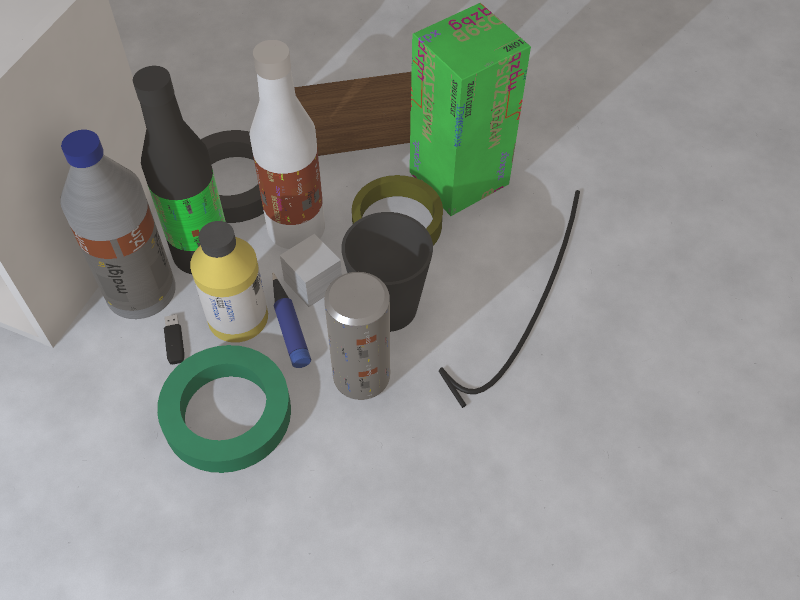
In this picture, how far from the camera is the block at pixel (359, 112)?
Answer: 95.5 centimeters
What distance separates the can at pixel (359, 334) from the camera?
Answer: 72.7 centimeters
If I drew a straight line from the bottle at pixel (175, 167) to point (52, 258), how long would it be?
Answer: 14.2 centimeters
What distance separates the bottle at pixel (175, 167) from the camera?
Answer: 78.0 centimeters
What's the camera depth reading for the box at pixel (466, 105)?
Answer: 82.1 centimeters
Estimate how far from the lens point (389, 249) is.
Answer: 85.8 centimeters
